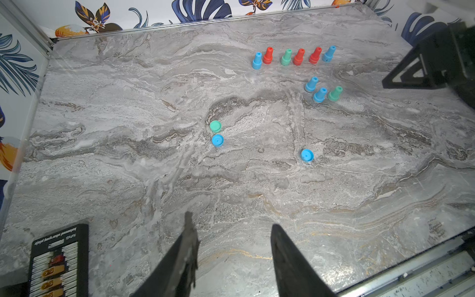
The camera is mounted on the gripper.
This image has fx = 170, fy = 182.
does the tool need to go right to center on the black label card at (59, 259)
No.
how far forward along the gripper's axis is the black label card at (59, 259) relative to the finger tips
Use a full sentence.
The forward distance from the fingertips along the approach axis to the black label card at (59, 259) is 8.3 cm.
